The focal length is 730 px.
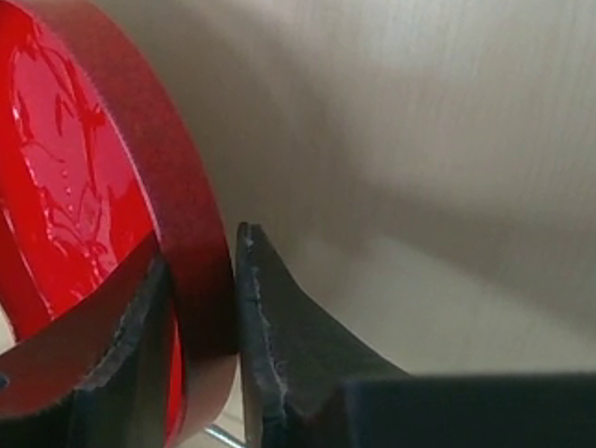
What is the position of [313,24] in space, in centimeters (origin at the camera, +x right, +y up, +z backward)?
(0.3, 4.1, -14.8)

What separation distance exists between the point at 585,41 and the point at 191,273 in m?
0.078

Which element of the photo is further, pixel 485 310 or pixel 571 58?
pixel 485 310

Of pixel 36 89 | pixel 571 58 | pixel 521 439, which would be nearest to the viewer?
pixel 521 439

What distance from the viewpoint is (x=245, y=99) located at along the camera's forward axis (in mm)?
164

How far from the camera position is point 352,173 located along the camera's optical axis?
158mm

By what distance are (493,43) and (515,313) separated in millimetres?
55

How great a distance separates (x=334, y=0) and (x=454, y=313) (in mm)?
70

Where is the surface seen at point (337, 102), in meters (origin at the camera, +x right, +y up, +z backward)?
(0.008, 0.025, -0.153)

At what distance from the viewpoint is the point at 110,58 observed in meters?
0.129

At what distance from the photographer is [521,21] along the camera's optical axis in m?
0.129

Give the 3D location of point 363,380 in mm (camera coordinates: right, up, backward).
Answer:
(3, -7, -35)

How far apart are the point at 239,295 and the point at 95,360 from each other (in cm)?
3.0

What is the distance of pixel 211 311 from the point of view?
13.1cm

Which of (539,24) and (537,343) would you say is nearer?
(539,24)

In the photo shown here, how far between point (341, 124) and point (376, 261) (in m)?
0.032

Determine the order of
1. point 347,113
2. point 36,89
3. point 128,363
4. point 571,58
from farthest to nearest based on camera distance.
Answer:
point 36,89
point 347,113
point 571,58
point 128,363

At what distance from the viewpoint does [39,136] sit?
0.181 m

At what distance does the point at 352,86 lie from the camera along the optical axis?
0.491 ft

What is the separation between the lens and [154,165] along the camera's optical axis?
0.124 m

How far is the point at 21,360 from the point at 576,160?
0.329 feet

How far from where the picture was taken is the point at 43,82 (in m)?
0.171

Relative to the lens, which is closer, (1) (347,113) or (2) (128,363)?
(2) (128,363)
